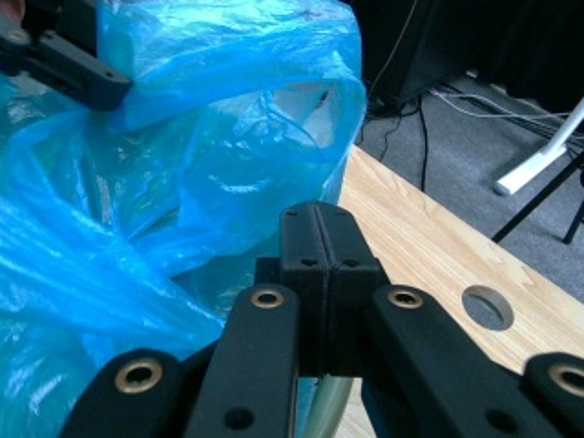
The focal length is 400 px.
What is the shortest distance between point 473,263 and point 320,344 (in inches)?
15.53

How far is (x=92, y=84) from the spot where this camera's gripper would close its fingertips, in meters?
0.127

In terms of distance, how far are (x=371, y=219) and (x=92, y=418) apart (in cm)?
41.8

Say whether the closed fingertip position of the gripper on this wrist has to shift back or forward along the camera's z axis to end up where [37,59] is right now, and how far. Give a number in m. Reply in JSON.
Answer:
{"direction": "forward", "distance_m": 0.046}

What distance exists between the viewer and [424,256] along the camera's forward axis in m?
0.426

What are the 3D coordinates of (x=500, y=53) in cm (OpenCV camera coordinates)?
(97.5, -77.3, 188.8)

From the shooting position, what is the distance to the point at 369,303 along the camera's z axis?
0.075 m

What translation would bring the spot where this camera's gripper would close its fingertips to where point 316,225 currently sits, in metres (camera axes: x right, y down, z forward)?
(0.003, -0.005, -0.006)

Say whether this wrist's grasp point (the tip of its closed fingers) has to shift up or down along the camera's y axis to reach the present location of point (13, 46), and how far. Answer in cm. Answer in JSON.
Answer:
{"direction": "up", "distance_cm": 7.0}

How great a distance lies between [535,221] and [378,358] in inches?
61.88

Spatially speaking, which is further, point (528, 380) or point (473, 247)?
point (473, 247)

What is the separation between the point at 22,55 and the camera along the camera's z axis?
14.9cm

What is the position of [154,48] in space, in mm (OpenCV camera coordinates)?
(-65, -81, 183)

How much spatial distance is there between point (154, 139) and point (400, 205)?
1.136 ft

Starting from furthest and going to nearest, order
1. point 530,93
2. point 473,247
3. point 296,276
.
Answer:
point 530,93 → point 473,247 → point 296,276

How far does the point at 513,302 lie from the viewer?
40.3 cm

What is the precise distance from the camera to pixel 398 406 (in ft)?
0.214

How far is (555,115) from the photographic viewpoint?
1659 mm

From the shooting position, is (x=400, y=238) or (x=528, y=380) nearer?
(x=528, y=380)

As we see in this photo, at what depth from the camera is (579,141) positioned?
5.623 feet

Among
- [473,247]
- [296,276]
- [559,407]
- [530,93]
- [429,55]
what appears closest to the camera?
[559,407]

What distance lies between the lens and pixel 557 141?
1580 millimetres

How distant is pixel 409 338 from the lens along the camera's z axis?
0.207 feet

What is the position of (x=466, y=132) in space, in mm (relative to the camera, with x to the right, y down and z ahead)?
(747, -373, 1736)

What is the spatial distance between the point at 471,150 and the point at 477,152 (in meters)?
0.022

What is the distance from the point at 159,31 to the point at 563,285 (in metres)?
1.397

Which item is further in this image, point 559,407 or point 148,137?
point 148,137
